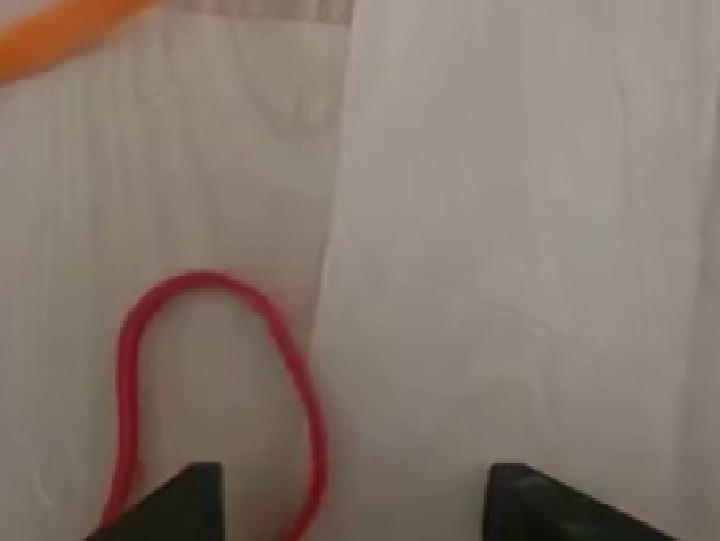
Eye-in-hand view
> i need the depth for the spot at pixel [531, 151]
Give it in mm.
~110 millimetres.
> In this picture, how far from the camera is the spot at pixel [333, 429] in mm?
~106 millimetres.
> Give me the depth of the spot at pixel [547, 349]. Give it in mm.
~107 millimetres.
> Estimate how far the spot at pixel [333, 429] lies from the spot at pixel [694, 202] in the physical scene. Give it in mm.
~51 millimetres.
